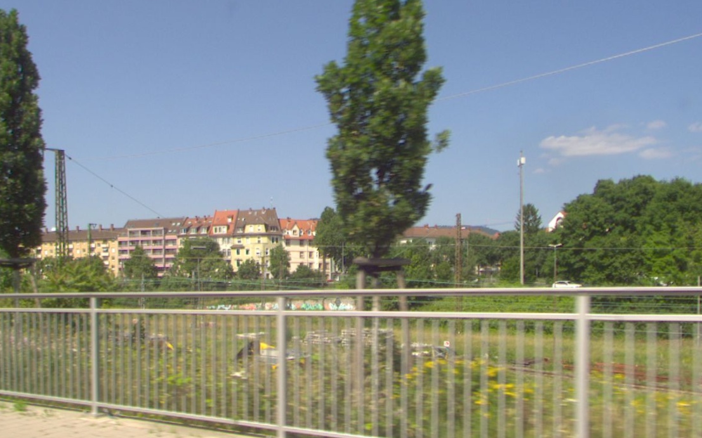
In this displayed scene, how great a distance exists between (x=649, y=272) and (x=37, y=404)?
83543 millimetres

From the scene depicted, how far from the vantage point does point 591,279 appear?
8290 cm

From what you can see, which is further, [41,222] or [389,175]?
[41,222]

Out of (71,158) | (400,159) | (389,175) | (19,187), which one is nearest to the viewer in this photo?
(400,159)

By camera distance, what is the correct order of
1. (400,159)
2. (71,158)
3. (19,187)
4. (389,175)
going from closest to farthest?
(400,159)
(389,175)
(19,187)
(71,158)

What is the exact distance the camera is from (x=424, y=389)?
23.0 ft

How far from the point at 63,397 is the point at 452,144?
18.3 feet

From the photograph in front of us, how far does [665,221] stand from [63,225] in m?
71.5

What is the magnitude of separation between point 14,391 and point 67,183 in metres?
34.6

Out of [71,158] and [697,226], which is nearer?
[71,158]

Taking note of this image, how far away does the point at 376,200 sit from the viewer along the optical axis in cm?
708

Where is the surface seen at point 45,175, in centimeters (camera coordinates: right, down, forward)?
(-545, -75, 1078)

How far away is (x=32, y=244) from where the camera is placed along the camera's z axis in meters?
10.8

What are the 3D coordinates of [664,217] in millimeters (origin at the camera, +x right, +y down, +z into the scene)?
(38499, 36, 81831)

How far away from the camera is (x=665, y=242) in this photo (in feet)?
257

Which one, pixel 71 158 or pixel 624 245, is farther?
pixel 624 245

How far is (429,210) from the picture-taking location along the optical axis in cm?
743

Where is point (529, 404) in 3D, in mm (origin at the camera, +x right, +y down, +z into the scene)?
(1824, 1831, 6456)

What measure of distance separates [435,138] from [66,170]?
3697 centimetres

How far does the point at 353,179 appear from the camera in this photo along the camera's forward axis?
7.15m

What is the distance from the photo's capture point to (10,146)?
10.5m

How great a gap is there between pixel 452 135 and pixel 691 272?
81963 mm

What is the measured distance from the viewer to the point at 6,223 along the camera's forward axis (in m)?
10.2
